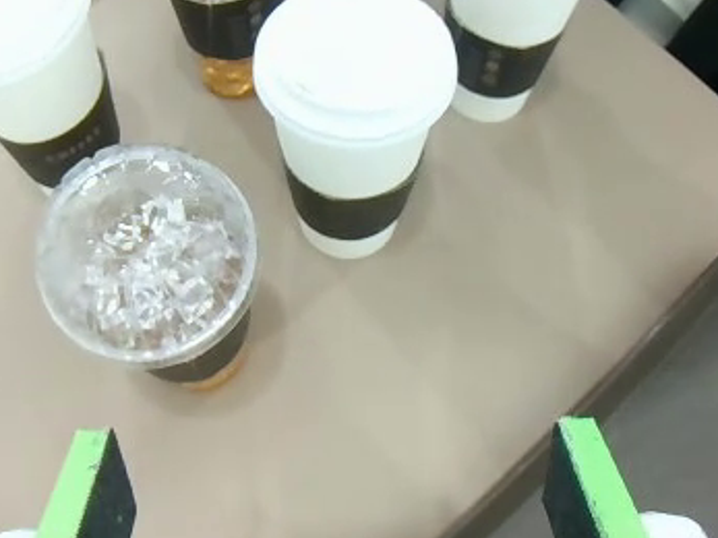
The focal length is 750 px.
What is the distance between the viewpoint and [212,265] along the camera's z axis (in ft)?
0.920

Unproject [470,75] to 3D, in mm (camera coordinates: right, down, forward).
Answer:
(69, -120, 453)

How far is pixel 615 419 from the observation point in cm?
41.7

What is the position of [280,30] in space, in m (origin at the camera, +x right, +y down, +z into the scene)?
(-0.035, -0.103, 0.312)

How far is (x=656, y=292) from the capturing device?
45.2 cm

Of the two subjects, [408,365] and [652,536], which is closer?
[652,536]

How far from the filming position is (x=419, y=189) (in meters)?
0.474

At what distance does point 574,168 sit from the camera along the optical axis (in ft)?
1.589

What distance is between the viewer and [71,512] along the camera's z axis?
10.4 cm

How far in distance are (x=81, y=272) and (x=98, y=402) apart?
6.27 inches

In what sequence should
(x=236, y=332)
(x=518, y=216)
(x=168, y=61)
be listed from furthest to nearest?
(x=168, y=61), (x=518, y=216), (x=236, y=332)

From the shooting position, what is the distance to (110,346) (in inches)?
10.78

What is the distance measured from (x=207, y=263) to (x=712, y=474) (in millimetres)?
321

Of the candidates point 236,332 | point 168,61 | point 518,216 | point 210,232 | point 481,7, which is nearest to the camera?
point 210,232

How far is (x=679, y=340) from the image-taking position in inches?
17.10

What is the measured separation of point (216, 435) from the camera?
1.347 feet

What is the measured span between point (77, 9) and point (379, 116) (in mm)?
156

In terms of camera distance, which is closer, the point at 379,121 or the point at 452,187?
the point at 379,121

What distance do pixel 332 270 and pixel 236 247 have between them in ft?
0.541

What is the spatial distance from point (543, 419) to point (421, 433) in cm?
7.2

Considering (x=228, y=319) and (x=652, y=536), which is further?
(x=228, y=319)

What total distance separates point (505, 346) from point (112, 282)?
0.803 feet

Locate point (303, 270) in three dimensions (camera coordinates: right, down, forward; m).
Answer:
(-0.034, 0.001, 0.450)
